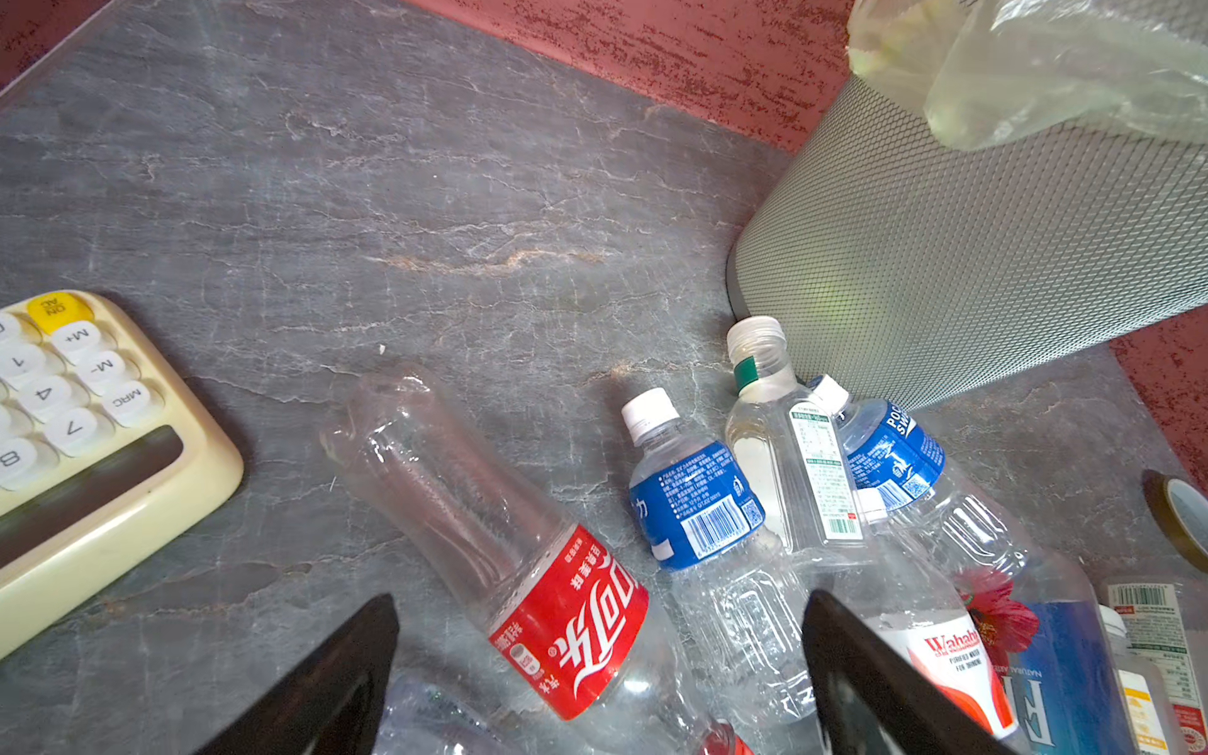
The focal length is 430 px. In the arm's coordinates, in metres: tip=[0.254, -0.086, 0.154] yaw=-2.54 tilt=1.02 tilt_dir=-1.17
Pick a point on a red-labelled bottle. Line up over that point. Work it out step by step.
Red-labelled bottle: at (570, 620)
Where the gripper would land: (524, 628)
Gap right in the image ≈ 0.018 m
Gap up in the image ≈ 0.003 m
Image right, in the arm's axes = (cos(yaw), sin(yaw)) = (cos(-2.54), sin(-2.54)) = (-0.824, -0.566)
Image up, in the arm's axes = (-sin(yaw), cos(yaw)) = (0.566, -0.824)
Move = gap right × image right + gap up × image up = 0.018 × (-0.824, -0.566) + 0.003 × (0.566, -0.824) = (-0.013, -0.013) m
Target = tip + move = (0.254, -0.086) + (-0.013, -0.013) = (0.241, -0.099) m
Distance to move = √((-0.013)² + (-0.013)²) = 0.018 m
Already lined up (within 0.02 m)? 0.018 < 0.02, so yes
